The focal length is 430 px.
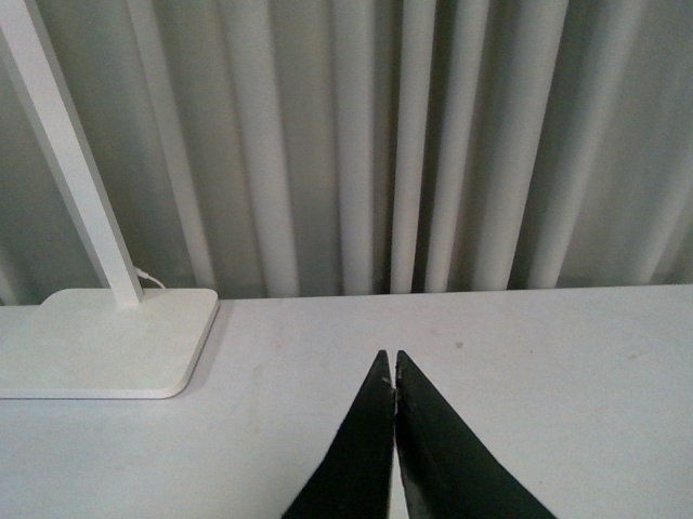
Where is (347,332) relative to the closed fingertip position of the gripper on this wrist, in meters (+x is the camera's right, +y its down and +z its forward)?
(-0.008, 0.057, 0.407)

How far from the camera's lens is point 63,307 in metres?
0.514

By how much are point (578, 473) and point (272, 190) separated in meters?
0.412

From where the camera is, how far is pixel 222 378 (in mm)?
443

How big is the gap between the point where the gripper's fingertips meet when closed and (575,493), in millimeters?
324

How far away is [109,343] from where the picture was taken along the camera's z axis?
18.07 inches

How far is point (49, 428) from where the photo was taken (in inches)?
15.43

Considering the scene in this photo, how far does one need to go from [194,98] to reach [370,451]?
1.614 feet

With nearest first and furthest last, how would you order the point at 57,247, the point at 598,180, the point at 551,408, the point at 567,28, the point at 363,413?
the point at 363,413 → the point at 551,408 → the point at 567,28 → the point at 598,180 → the point at 57,247

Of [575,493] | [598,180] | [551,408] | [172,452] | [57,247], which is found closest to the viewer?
[575,493]

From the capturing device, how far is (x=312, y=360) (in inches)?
18.32

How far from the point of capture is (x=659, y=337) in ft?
1.596

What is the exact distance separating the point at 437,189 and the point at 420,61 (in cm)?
14.7

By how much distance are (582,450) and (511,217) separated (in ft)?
0.857

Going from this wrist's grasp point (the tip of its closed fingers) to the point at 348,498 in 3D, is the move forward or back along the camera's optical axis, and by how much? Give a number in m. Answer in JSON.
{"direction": "back", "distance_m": 0.042}

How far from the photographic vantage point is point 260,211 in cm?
53.5

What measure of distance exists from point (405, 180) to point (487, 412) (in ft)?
0.863

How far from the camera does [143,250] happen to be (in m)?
0.582

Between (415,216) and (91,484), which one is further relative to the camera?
(415,216)

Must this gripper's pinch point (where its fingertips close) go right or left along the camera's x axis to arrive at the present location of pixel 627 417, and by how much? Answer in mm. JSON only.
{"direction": "right", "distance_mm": 249}

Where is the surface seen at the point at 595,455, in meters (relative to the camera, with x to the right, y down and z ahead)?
(0.208, 0.161, 0.358)

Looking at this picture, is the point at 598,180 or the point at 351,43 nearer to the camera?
the point at 351,43

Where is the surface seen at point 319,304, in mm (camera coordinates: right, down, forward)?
(-35, 51, 561)

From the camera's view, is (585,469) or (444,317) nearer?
(585,469)

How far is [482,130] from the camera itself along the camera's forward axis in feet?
1.624

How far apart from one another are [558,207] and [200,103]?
1.424 ft

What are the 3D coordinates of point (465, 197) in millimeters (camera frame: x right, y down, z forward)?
(147, -84, 535)
